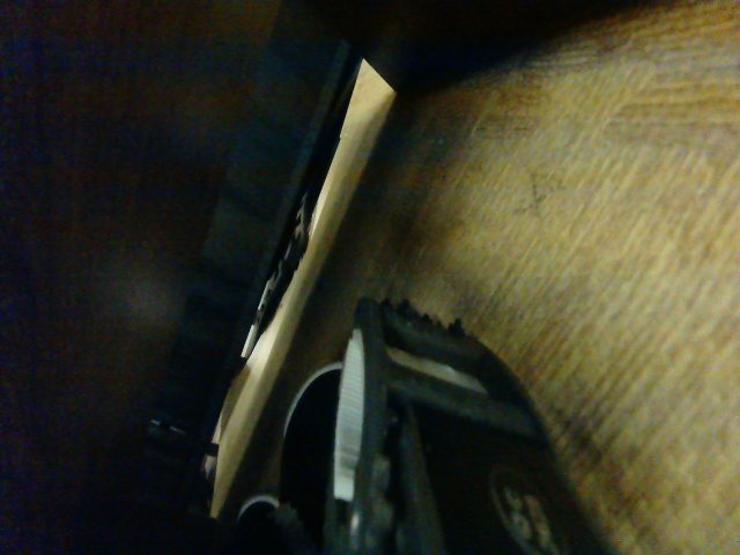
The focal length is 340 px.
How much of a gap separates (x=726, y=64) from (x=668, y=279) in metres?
0.04

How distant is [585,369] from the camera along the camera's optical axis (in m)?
0.06

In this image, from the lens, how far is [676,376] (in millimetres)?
49

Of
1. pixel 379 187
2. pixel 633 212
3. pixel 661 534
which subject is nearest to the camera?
pixel 661 534

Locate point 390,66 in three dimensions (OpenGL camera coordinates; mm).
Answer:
(25, 119, -219)

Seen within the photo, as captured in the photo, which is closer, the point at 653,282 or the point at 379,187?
the point at 653,282

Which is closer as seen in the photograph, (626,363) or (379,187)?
(626,363)

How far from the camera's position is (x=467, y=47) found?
6.04 inches

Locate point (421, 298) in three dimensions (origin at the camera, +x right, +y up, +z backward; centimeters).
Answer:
(2.6, -1.9, -12.2)

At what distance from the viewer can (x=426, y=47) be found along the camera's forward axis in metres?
0.17

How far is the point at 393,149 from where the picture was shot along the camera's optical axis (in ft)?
0.71

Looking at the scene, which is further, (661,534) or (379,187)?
(379,187)

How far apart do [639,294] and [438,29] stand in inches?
5.68

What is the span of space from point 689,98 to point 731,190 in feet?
0.07

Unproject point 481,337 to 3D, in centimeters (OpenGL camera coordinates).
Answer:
(3.4, -2.4, -8.7)

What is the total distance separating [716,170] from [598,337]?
33 millimetres

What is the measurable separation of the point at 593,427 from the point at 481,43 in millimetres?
149

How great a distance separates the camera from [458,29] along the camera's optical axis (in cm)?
14.4

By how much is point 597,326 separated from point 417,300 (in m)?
0.07

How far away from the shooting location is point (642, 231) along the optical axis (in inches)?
2.39

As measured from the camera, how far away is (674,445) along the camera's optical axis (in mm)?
46

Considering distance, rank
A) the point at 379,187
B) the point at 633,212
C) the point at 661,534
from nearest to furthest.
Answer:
the point at 661,534, the point at 633,212, the point at 379,187

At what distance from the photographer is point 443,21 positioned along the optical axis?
0.477 feet
